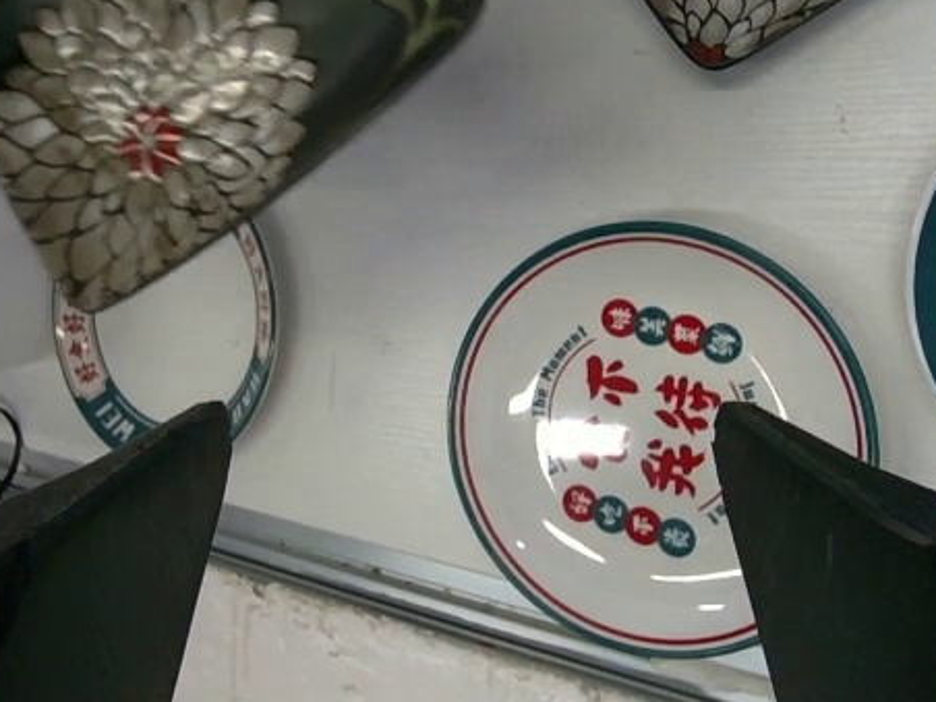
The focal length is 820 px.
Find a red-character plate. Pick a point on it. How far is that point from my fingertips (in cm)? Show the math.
Where the fingertips would meet: at (467, 423), depth ~ 14.9 cm
Red-character plate: at (603, 357), depth ~ 39.3 cm
Ahead = object depth - fingertip depth = 39.3 - 14.9 = 24.4 cm
Right of the fingertips ~ 6.2 cm
Down from the fingertips ~ 0.6 cm
Distance = sqrt(ahead**2 + right**2 + down**2) = sqrt(24.4**2 + 6.2**2 + 0.6**2) = 25.2 cm
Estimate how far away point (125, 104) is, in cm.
28.1
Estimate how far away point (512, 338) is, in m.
0.411
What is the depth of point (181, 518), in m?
0.125
